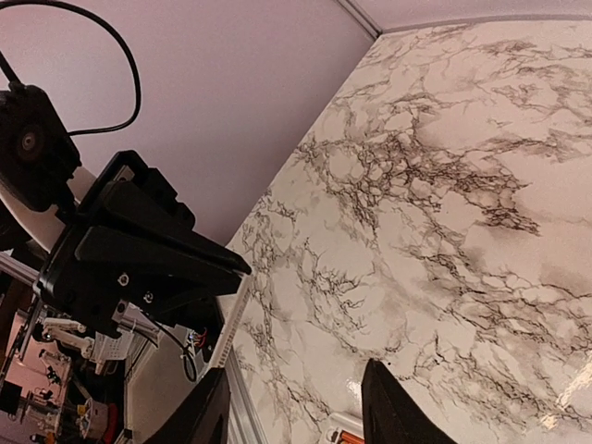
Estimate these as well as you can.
Compute the depth of the spot at column 163, row 381 in camera coordinates. -> It's 65.8 centimetres away.
What's the camera depth reading for the spot at column 486, row 375? -> The camera is 20.8 centimetres from the spot at column 486, row 375.
If I'm looking through this camera, how far away is the spot at column 397, row 243? -> Its depth is about 35.7 centimetres.
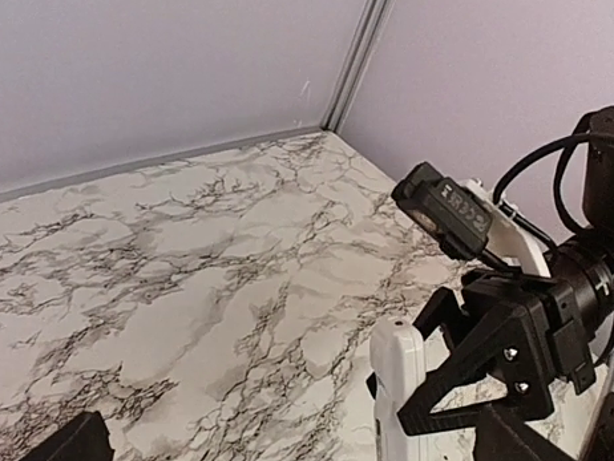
Compute the depth of the spot at column 104, row 318 in camera coordinates. -> It's 42.7 centimetres away.
What's the camera depth reading for the spot at column 589, row 76? -> The camera is 57.6 centimetres from the spot at column 589, row 76.
If I'm looking through this camera, how far away is the spot at column 71, row 411? -> Its depth is about 34.1 centimetres.
